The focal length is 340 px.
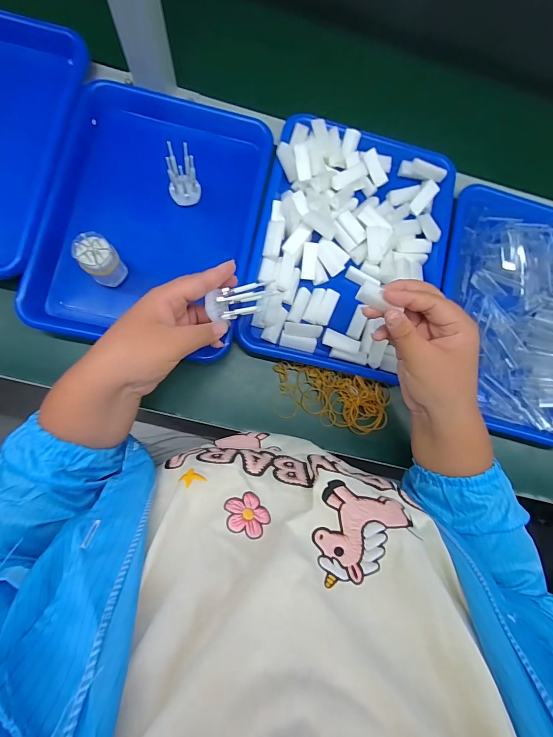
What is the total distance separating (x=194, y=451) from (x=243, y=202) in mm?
324

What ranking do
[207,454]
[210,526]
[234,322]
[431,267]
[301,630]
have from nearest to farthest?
[301,630], [210,526], [207,454], [234,322], [431,267]

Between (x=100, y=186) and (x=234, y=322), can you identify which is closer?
(x=234, y=322)

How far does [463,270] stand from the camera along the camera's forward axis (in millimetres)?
465

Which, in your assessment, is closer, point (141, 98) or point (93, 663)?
point (93, 663)

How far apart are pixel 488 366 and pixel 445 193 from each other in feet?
0.810

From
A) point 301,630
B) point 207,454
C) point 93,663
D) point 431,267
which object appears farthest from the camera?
point 431,267

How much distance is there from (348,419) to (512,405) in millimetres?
219

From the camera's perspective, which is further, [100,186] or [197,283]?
[100,186]

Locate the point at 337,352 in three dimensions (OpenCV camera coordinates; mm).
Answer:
(78, -20, 439)

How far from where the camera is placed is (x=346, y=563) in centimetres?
23.7

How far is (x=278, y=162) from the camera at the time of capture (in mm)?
446

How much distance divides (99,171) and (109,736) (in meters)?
0.552

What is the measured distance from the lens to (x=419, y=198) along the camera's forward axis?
47.2 cm

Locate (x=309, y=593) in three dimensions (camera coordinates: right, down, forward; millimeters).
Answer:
(20, 135, 206)

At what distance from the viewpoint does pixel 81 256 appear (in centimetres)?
37.0

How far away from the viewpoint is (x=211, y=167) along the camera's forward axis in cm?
46.3

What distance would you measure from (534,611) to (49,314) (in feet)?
1.932

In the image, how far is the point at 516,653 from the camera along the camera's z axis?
19.2cm

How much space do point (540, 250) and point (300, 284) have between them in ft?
1.087

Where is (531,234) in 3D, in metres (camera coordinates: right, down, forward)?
(0.360, -0.189, 0.484)

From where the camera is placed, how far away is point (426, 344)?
0.322m

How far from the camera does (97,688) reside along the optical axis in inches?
5.66
